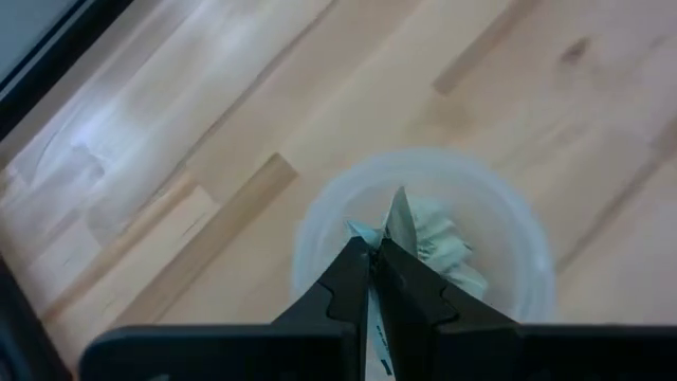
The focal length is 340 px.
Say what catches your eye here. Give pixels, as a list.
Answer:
- clear tub [510,249]

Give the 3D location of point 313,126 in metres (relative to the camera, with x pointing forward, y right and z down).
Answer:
(0.221, -0.018, -0.043)

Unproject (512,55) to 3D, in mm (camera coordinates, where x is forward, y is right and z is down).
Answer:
(202, 102, -82)

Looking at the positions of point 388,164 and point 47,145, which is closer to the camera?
point 388,164

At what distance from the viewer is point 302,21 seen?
9.28 inches

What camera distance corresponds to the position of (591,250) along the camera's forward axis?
177mm

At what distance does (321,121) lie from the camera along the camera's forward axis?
220mm

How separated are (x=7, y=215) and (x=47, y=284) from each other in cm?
6.9

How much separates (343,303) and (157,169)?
0.222 m

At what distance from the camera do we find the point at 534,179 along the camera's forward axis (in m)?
0.188

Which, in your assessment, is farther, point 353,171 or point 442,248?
point 353,171

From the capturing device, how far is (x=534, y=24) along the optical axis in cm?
20.2

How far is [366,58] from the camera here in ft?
0.725

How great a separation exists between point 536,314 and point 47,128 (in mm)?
366

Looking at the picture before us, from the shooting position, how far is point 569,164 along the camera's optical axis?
0.186 meters

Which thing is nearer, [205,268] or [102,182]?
[205,268]

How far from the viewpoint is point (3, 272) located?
250 mm

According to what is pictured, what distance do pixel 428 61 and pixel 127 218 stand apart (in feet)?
0.752
